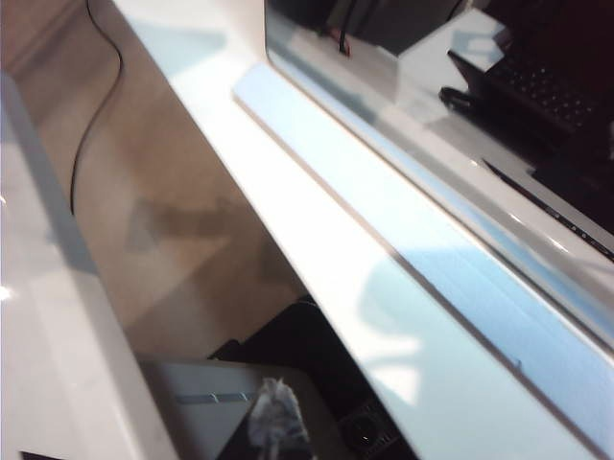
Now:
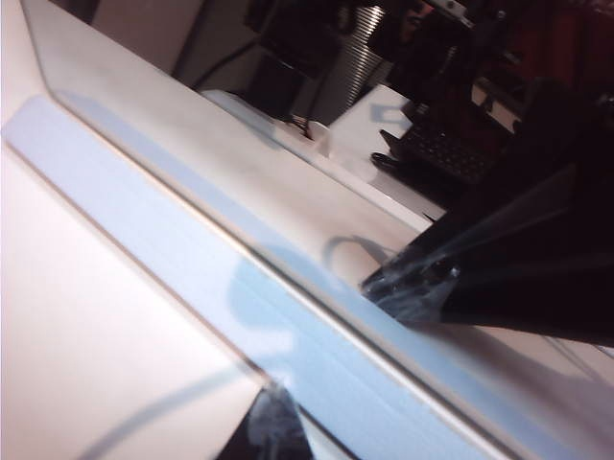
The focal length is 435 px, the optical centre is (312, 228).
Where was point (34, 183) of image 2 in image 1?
out of view
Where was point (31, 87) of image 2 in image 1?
out of view
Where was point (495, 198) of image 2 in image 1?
moved
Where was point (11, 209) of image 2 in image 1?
out of view
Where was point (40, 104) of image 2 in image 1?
out of view
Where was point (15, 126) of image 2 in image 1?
out of view
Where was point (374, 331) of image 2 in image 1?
out of view
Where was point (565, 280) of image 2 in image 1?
out of view
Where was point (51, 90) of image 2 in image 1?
out of view
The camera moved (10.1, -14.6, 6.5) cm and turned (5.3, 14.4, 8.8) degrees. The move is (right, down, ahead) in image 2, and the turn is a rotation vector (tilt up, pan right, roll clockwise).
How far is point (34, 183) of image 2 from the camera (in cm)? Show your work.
Match in image 1: out of view, so can't triangulate
Depth by eye ≈ 12.9 cm
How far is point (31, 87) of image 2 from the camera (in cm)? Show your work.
Match in image 1: out of view, so can't triangulate
Depth by eye ≈ 13.7 cm
